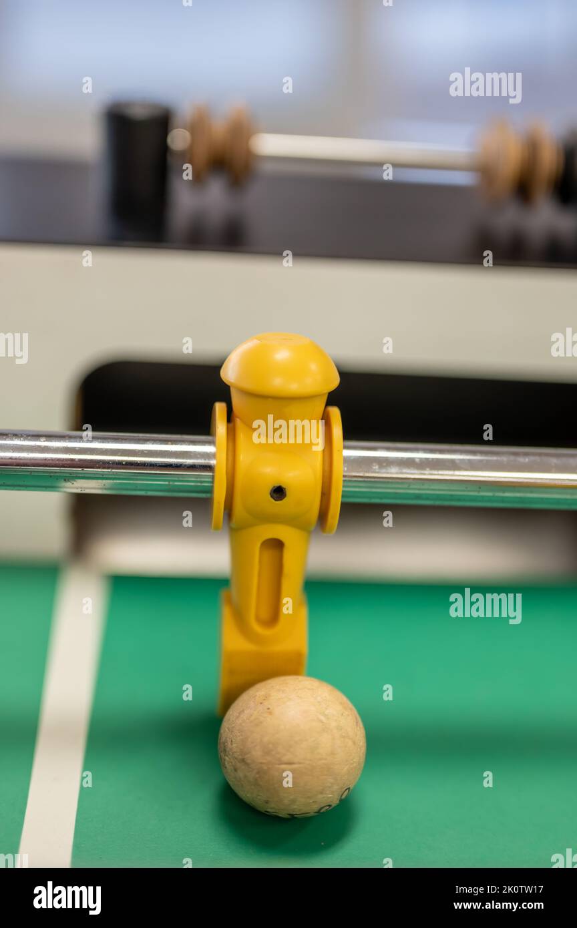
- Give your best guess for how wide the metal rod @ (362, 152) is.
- 0.9 cm
